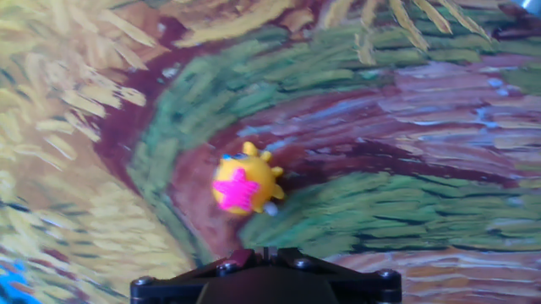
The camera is 33 centimeters above the table.
